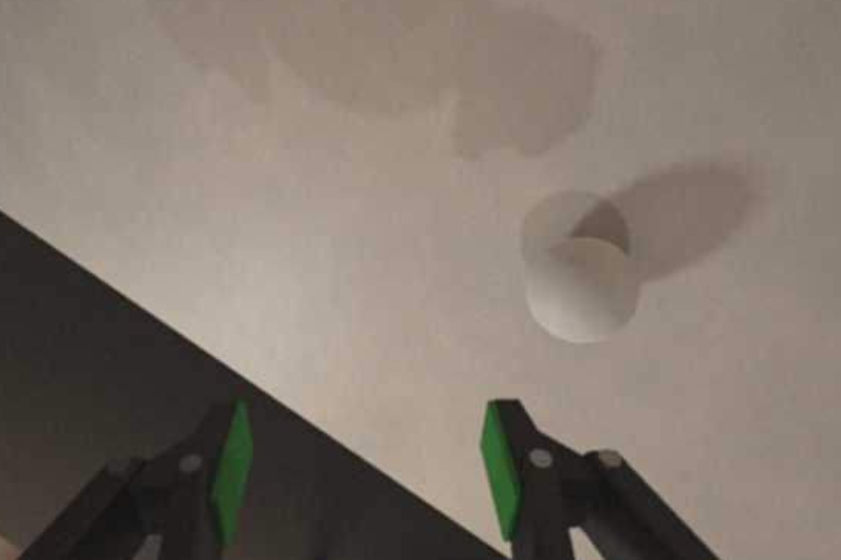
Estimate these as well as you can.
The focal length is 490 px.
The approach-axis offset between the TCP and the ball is 4.9 cm.
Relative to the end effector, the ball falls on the right.
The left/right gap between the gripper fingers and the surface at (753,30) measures 11.8 cm to the right.
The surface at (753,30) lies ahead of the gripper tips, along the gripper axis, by 7.3 cm.
